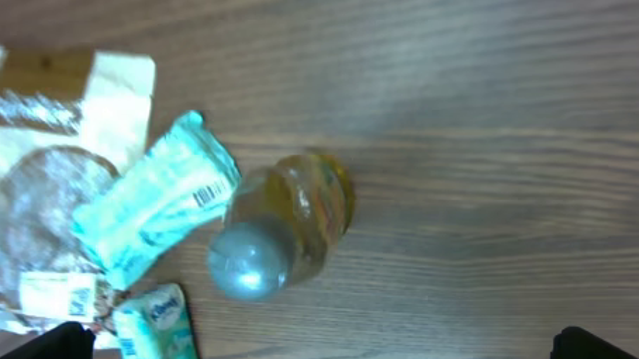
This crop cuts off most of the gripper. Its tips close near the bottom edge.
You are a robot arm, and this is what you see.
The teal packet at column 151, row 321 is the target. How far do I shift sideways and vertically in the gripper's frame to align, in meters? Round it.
left: 0.13 m; down: 0.15 m

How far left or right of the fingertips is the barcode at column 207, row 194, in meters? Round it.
left: 0.09 m

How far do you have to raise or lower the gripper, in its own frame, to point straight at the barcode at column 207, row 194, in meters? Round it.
down: 0.07 m

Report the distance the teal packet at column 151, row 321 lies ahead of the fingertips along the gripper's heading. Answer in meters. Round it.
0.17 m

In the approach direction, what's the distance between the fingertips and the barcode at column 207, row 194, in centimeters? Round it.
21 cm

